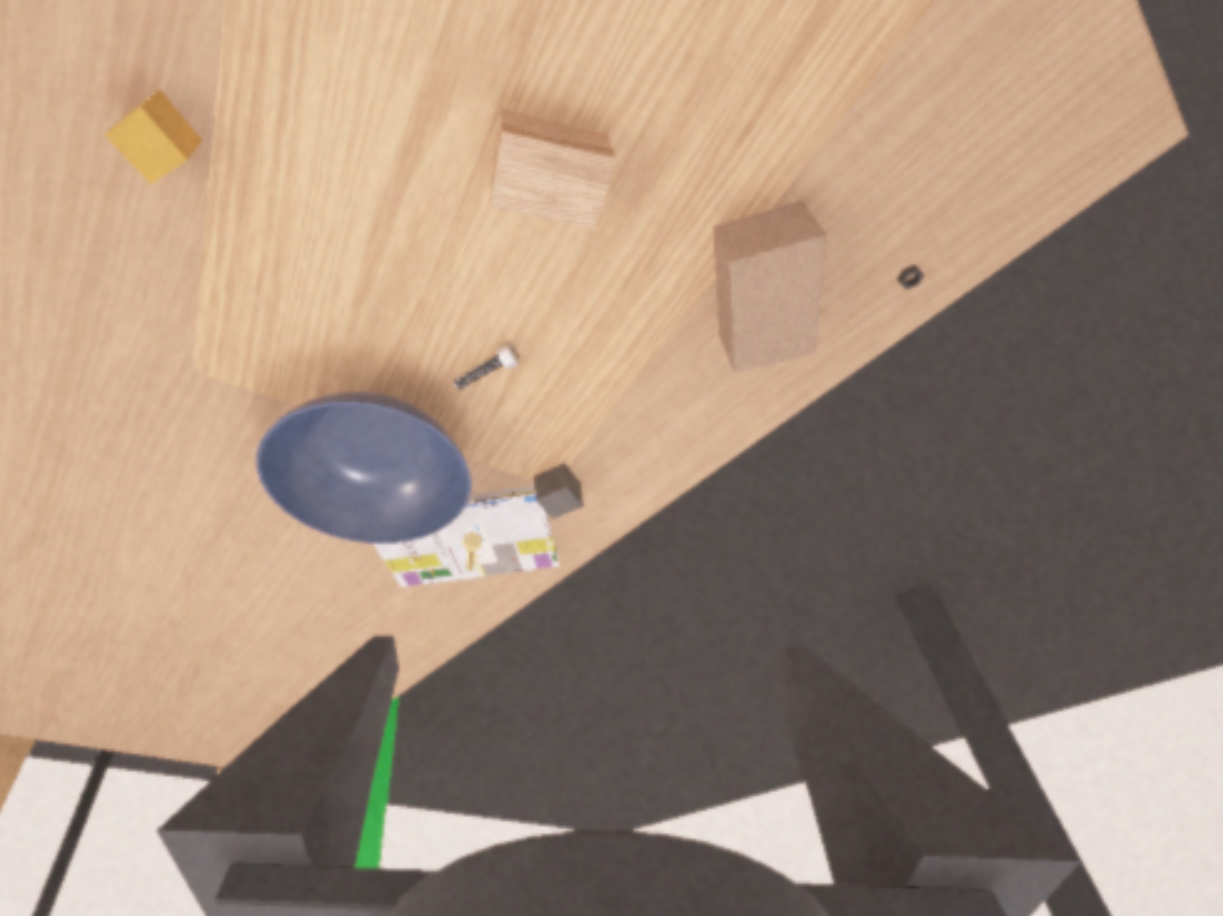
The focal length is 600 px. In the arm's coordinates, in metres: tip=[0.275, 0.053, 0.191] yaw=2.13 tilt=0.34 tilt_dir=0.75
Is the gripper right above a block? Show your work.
Block: at (550, 170)
Where the gripper would land: (535, 179)
Error right in the picture ~ 0.008 m
Error up in the picture ~ 0.005 m
Picture right, in the arm's axes = (cos(yaw), sin(yaw)) = (cos(2.13), sin(2.13)) = (-0.531, 0.848)
Picture up, in the arm's axes = (-sin(yaw), cos(yaw)) = (-0.848, -0.531)
Move = error right * picture right + error up * picture up = 0.008 * (-0.531, 0.848) + 0.005 * (-0.848, -0.531) = (-0.008, 0.004) m
Goal = tip + move = (0.275, 0.053) + (-0.008, 0.004) = (0.267, 0.057) m
Length of the move = sqrt((-0.008)**2 + 0.004**2) = 0.009 m
Lined up (within 0.02 m)? 0.009 < 0.02, so yes
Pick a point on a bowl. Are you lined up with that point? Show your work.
Bowl: at (365, 467)
Where the gripper would land: (535, 179)
Error right in the picture ~ -0.147 m
Error up in the picture ~ -0.243 m
Picture right, in the arm's axes = (cos(yaw), sin(yaw)) = (cos(2.13), sin(2.13)) = (-0.531, 0.848)
Picture up, in the arm's axes = (-sin(yaw), cos(yaw)) = (-0.848, -0.531)
Move = error right * picture right + error up * picture up = -0.147 * (-0.531, 0.848) + (-0.243) * (-0.848, -0.531) = (0.284, 0.004) m
Goal = tip + move = (0.275, 0.053) + (0.284, 0.004) = (0.559, 0.057) m
Length of the move = sqrt(0.284**2 + 0.004**2) = 0.284 m
Lined up (within 0.02 m)? 0.284 >= 0.02, so no
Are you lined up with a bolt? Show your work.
Bolt: at (490, 365)
Where the gripper would land: (535, 179)
Error right in the picture ~ -0.032 m
Error up in the picture ~ -0.132 m
Picture right, in the arm's axes = (cos(yaw), sin(yaw)) = (cos(2.13), sin(2.13)) = (-0.531, 0.848)
Picture up, in the arm's axes = (-sin(yaw), cos(yaw)) = (-0.848, -0.531)
Move = error right * picture right + error up * picture up = -0.032 * (-0.531, 0.848) + (-0.132) * (-0.848, -0.531) = (0.129, 0.043) m
Goal = tip + move = (0.275, 0.053) + (0.129, 0.043) = (0.404, 0.096) m
Length of the move = sqrt(0.129**2 + 0.043**2) = 0.136 m
Lined up (within 0.02 m)? 0.136 >= 0.02, so no
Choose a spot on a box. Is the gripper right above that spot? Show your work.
Box: at (769, 285)
Where the gripper would land: (535, 179)
Error right in the picture ~ 0.138 m
Error up in the picture ~ -0.058 m
Picture right, in the arm's axes = (cos(yaw), sin(yaw)) = (cos(2.13), sin(2.13)) = (-0.531, 0.848)
Picture up, in the arm's axes = (-sin(yaw), cos(yaw)) = (-0.848, -0.531)
Move = error right * picture right + error up * picture up = 0.138 * (-0.531, 0.848) + (-0.058) * (-0.848, -0.531) = (-0.024, 0.148) m
Goal = tip + move = (0.275, 0.053) + (-0.024, 0.148) = (0.251, 0.201) m
Length of the move = sqrt((-0.024)**2 + 0.148**2) = 0.150 m
Lined up (within 0.02 m)? 0.150 >= 0.02, so no
